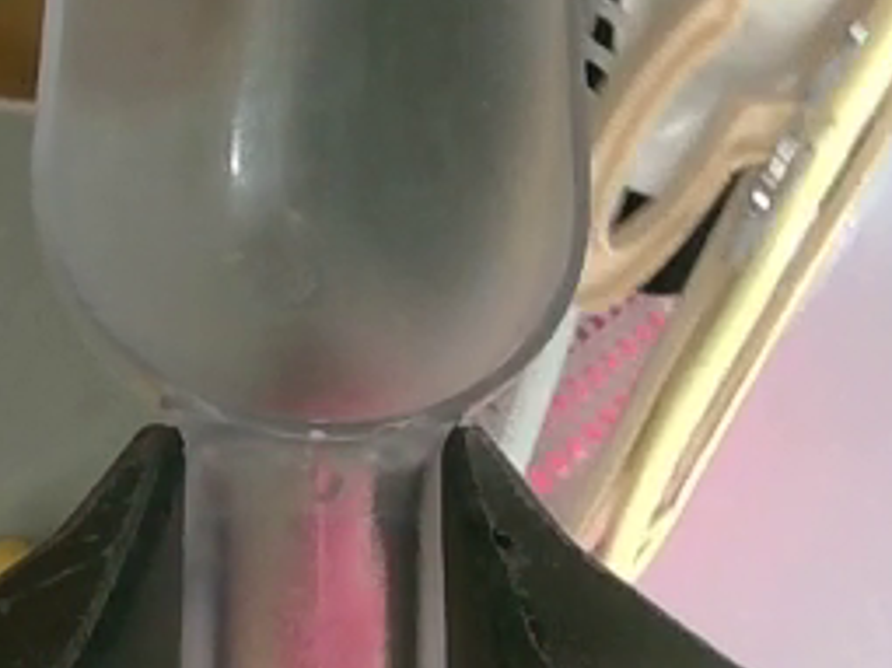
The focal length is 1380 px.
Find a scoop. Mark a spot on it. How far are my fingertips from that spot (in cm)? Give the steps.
Where the fingertips would meet: pixel (322, 453), depth: about 14.9 cm
Scoop: pixel (306, 176), depth: about 14.0 cm
Forward = object depth - fingertip depth = 14.0 - 14.9 = -0.9 cm
Right of the fingertips: about -0.1 cm
Down from the fingertips: about -2.9 cm
Straight-line distance = sqrt(forward^2 + right^2 + down^2) = sqrt((-0.9)^2 + (-0.1)^2 + (-2.9)^2) = 3.0 cm
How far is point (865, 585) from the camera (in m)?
0.619
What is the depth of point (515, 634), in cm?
9.0
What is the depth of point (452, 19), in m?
0.144
